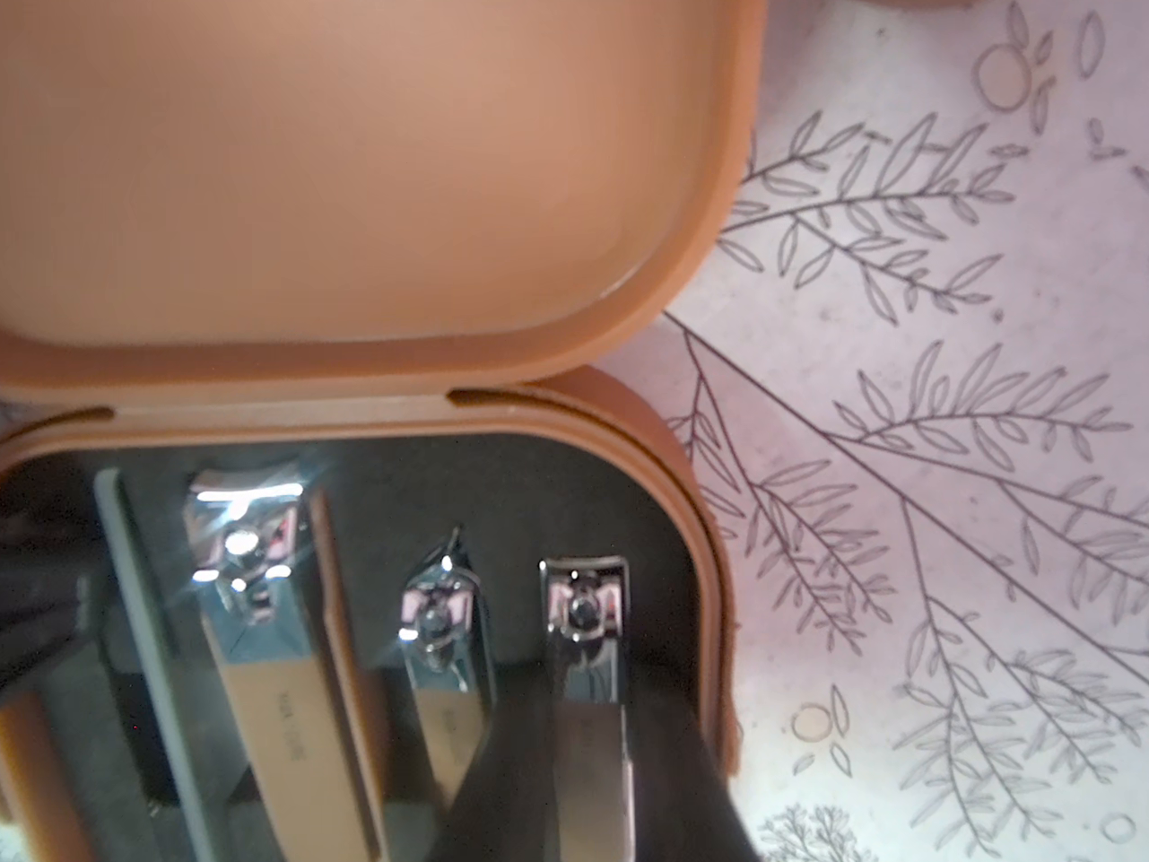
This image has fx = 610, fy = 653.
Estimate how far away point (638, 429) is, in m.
0.084
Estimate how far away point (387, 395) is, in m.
0.077
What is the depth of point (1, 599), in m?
0.079
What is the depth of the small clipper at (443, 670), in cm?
8.9
